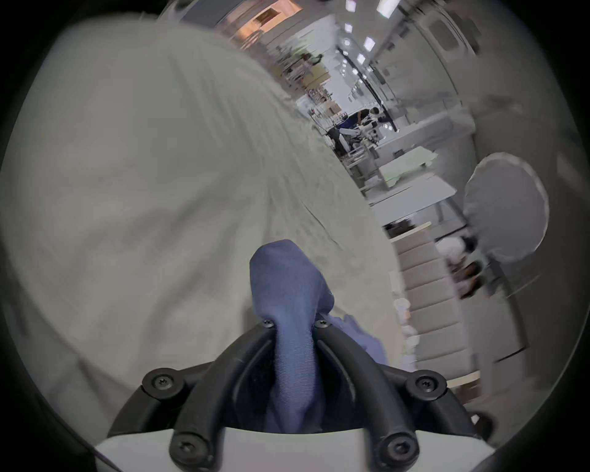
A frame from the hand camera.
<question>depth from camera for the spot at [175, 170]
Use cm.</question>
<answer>I'd estimate 17.7 centimetres.</answer>
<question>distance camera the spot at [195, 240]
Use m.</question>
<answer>About 0.173 metres.</answer>
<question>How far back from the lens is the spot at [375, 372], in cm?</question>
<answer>4.8 centimetres from the camera.</answer>
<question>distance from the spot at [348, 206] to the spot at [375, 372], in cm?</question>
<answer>Looks like 72.3 centimetres.</answer>
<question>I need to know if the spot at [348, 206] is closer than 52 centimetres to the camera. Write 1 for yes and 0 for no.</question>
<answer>0</answer>
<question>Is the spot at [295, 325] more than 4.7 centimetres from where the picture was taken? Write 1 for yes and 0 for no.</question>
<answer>1</answer>
